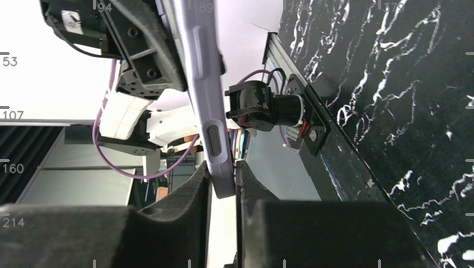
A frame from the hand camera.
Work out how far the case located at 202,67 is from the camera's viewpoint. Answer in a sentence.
The depth is 3.1 in.

